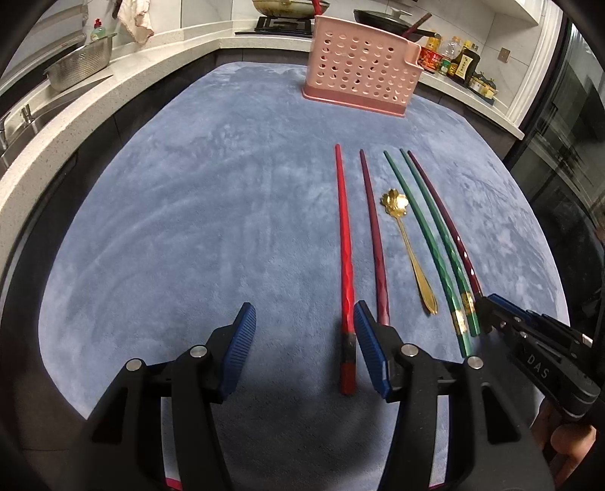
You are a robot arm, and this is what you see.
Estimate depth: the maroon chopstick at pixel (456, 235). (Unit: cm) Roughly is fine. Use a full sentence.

From the viewpoint of this photo, the maroon chopstick at pixel (456, 235) is 20cm away.

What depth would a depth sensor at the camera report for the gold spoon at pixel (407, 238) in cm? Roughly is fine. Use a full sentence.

The camera depth at the gold spoon at pixel (407, 238) is 19cm.

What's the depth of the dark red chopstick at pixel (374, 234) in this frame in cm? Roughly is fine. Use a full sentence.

In this image, the depth of the dark red chopstick at pixel (374, 234) is roughly 18cm.

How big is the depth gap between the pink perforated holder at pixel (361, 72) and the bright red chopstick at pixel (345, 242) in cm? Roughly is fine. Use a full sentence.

The pink perforated holder at pixel (361, 72) is more remote from the camera than the bright red chopstick at pixel (345, 242) by 10cm.

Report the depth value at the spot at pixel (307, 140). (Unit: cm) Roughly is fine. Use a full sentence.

The picture puts the spot at pixel (307, 140) at a depth of 25cm.

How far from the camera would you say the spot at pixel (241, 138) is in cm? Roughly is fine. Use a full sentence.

Measured from the camera, the spot at pixel (241, 138) is 23cm away.

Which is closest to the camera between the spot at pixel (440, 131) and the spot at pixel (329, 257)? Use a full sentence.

In the comparison between the spot at pixel (440, 131) and the spot at pixel (329, 257), the closer to the camera is the spot at pixel (329, 257).

